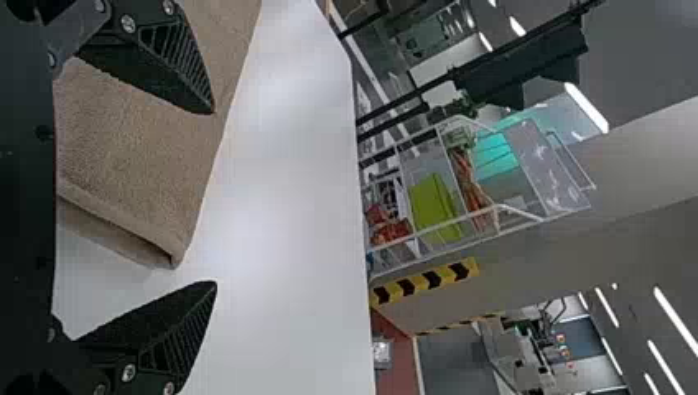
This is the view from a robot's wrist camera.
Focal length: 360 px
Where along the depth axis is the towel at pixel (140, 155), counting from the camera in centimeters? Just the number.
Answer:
30
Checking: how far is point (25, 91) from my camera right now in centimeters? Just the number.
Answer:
9
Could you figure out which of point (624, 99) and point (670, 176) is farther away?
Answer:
point (624, 99)
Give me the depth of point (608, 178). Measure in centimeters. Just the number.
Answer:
217
